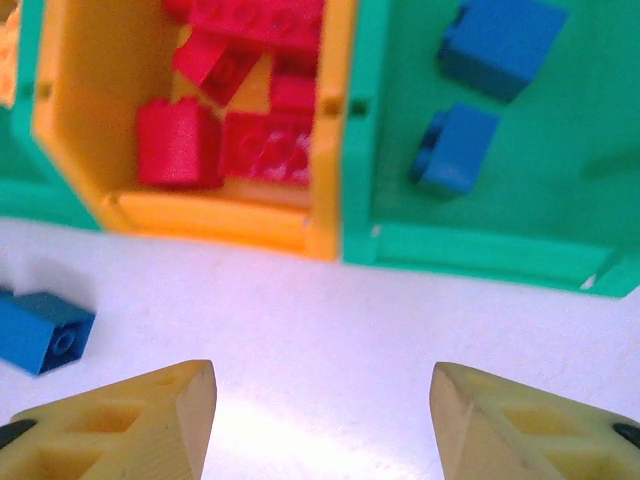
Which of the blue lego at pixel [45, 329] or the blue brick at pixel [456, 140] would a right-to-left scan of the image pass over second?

the blue lego

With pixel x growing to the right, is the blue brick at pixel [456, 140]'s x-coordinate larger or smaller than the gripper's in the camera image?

larger

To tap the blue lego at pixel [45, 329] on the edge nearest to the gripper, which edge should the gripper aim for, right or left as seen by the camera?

right

